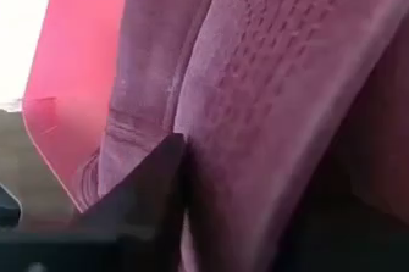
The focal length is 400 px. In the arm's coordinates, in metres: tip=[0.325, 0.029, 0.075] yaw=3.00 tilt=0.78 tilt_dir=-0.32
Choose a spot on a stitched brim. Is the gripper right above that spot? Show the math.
Stitched brim: at (210, 143)
Going straight down, the gripper lands at: (342, 96)
Gap right in the picture ≈ 0.010 m (as if seen from straight overhead; perspective puts the point's pixel left of the landing spot)
Gap up in the picture ≈ 0.009 m (as if seen from straight overhead; perspective puts the point's pixel below the landing spot)
Picture right, in the arm's axes = (cos(yaw), sin(yaw)) = (cos(3.00), sin(3.00)) = (-0.990, 0.141)
Picture up, in the arm's axes = (-sin(yaw), cos(yaw)) = (-0.141, -0.990)
Move = gap right * picture right + gap up * picture up = 0.010 * (-0.990, 0.141) + 0.009 * (-0.141, -0.990) = (-0.011, -0.007) m
Target = tip + move = (0.325, 0.029) + (-0.011, -0.007) = (0.314, 0.022) m
Length of the move = sqrt((-0.011)^2 + (-0.007)^2) = 0.013 m
Lined up (within 0.02 m)? 0.013 < 0.02, so yes
